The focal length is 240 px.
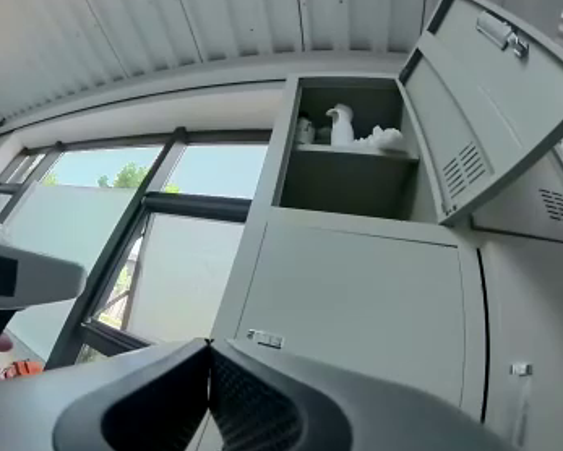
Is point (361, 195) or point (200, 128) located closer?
point (361, 195)

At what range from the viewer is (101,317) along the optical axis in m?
1.013

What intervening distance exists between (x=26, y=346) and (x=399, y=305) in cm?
188.1

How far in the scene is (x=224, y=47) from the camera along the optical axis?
142.5cm

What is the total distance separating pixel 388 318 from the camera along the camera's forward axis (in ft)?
0.880

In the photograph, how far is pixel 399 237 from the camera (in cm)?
32.3

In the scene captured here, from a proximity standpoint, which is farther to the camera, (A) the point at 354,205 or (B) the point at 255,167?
(B) the point at 255,167

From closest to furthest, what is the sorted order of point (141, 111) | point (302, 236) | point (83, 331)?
point (302, 236) < point (83, 331) < point (141, 111)

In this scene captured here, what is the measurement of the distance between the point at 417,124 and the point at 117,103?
2121 mm

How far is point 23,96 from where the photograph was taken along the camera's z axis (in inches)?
64.99

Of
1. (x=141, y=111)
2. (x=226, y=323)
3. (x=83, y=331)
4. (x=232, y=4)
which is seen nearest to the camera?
(x=226, y=323)

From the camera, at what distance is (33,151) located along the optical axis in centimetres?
203.8

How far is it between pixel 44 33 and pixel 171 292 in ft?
8.102

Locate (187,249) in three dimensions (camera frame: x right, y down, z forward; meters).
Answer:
(-0.508, 0.132, 1.268)

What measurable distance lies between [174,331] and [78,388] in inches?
47.48

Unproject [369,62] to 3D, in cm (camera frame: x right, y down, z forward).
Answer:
(54.9, -91.9, 129.3)

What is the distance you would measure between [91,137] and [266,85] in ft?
5.863

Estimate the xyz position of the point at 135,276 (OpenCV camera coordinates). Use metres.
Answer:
(-0.812, 0.301, 1.208)

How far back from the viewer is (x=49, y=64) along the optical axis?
138.2 centimetres

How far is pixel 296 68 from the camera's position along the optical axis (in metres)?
1.350

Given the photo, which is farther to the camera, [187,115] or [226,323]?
[187,115]

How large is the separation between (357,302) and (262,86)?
1.473 m

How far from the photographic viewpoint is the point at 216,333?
26.6 centimetres
